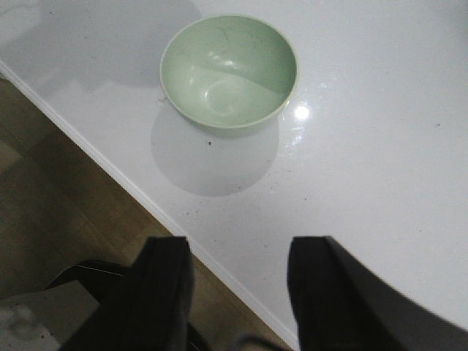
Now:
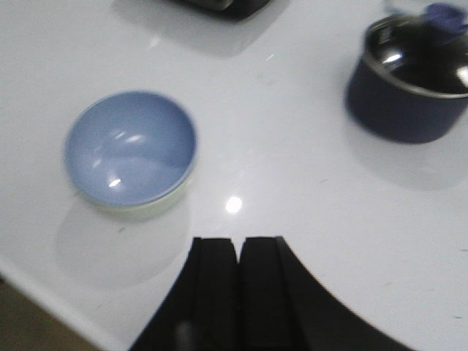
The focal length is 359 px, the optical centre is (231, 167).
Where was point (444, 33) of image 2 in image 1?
out of view
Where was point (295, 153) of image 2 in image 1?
[409, 90]
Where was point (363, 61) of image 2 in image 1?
out of view
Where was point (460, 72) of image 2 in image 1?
out of view
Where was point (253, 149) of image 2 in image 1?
[359, 78]
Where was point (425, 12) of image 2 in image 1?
out of view
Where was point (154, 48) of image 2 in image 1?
out of view
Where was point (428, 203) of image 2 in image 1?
out of view
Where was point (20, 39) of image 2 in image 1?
out of view
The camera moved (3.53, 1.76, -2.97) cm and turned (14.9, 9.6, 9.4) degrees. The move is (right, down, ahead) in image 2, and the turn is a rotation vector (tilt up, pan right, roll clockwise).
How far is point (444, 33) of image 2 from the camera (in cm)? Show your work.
Match in image 1: out of view, so can't triangulate
Depth ≈ 43.5 cm
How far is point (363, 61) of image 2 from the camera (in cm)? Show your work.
Match in image 1: out of view, so can't triangulate
Depth ≈ 47.1 cm
